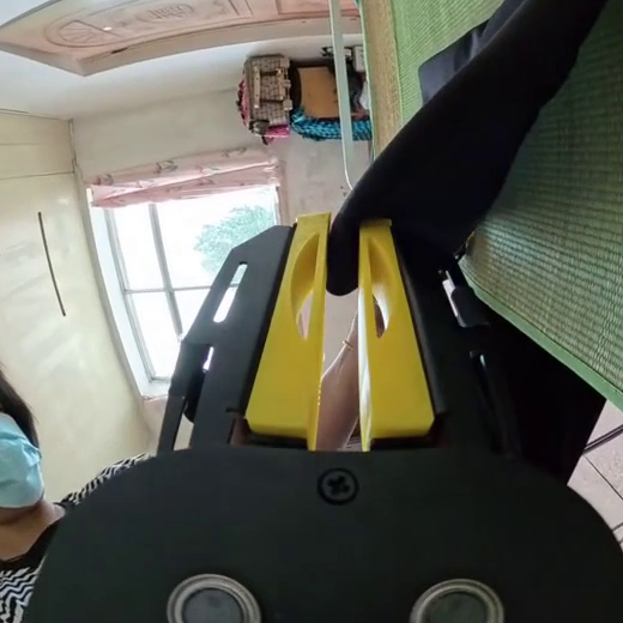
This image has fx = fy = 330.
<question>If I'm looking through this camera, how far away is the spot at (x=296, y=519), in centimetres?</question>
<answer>4.9 cm</answer>
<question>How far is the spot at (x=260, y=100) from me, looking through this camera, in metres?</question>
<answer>1.918 m</answer>
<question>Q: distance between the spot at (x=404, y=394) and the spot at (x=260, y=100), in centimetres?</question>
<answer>235.5 cm</answer>
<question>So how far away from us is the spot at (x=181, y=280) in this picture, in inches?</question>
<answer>146.7 in</answer>
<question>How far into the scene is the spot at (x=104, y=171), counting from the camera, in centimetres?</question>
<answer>282.4 cm</answer>
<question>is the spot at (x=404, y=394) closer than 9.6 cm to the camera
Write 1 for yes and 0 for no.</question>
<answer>1</answer>
